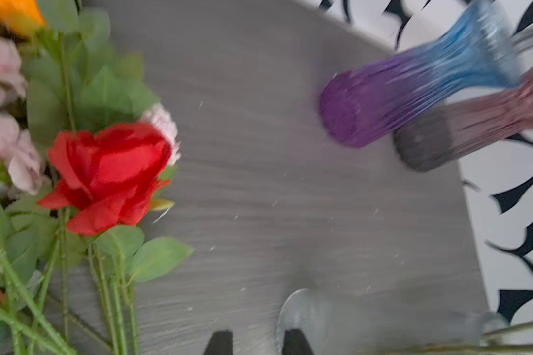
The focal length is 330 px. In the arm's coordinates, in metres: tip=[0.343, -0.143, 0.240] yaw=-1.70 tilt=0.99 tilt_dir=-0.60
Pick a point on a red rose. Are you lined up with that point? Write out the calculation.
Red rose: at (110, 166)
Going straight down, the gripper lands at: (91, 322)
Offset right in the picture ≈ -0.023 m, after correcting for the viewing angle (in raw pixels, the point is right of the landing spot)
Offset up in the picture ≈ 0.089 m
Picture right, in the arm's axes = (cos(yaw), sin(yaw)) = (cos(-1.70), sin(-1.70)) = (-0.129, -0.992)
Picture up, in the arm's axes = (-sin(yaw), cos(yaw)) = (0.992, -0.129)
Move = offset right × picture right + offset up × picture up = -0.023 × (-0.129, -0.992) + 0.089 × (0.992, -0.129) = (0.091, 0.011) m
New position = tip + move = (0.343, -0.143) + (0.091, 0.011) = (0.434, -0.132) m
Length of the move = √(0.091² + 0.011²) = 0.092 m
Lined up (within 0.02 m)? 0.092 ≥ 0.02, so no
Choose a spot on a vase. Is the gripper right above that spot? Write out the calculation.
Vase: at (376, 96)
Going straight down, the gripper lands at: (91, 322)
Offset right in the picture ≈ 0.279 m
Offset up in the picture ≈ 0.243 m
Picture right, in the arm's axes = (cos(yaw), sin(yaw)) = (cos(-1.70), sin(-1.70)) = (-0.129, -0.992)
Picture up, in the arm's axes = (-sin(yaw), cos(yaw)) = (0.992, -0.129)
Move = offset right × picture right + offset up × picture up = 0.279 × (-0.129, -0.992) + 0.243 × (0.992, -0.129) = (0.205, -0.308) m
New position = tip + move = (0.343, -0.143) + (0.205, -0.308) = (0.548, -0.451) m
Length of the move = √(0.205² + (-0.308)²) = 0.370 m
Lined up (within 0.02 m)? 0.370 ≥ 0.02, so no
